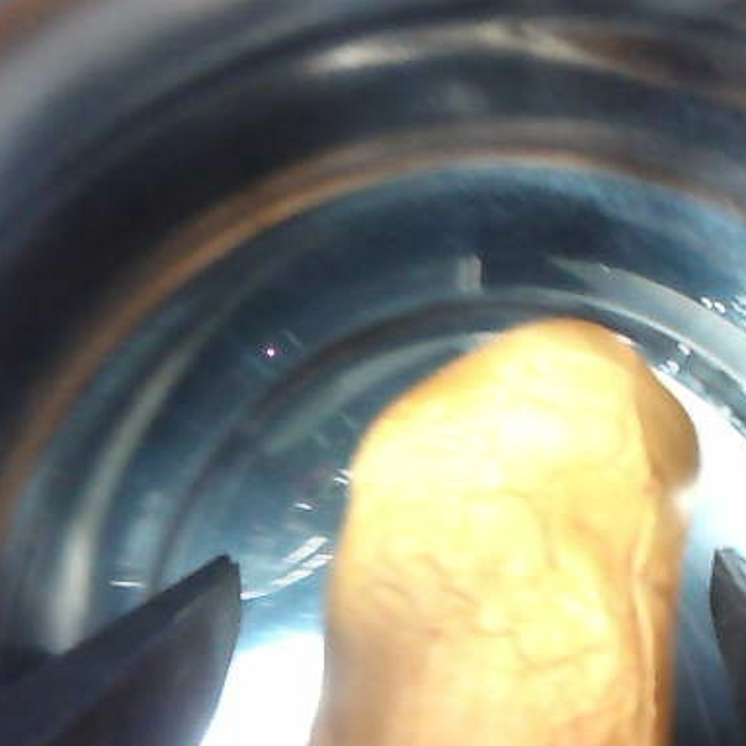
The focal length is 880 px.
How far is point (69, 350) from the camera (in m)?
0.162
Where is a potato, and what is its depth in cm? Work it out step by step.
Pixel: (495, 705)
Opposite edges: (333, 570), (675, 603)
Size in the image = √((675 - 333)² + (603 - 570)²) = 344 px
Real size ≈ 4.2 cm
Depth = focal length · real size / size in the image = 880 · 4.2 / 344 = 10.7 cm
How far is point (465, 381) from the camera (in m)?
0.116
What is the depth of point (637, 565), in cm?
10.5
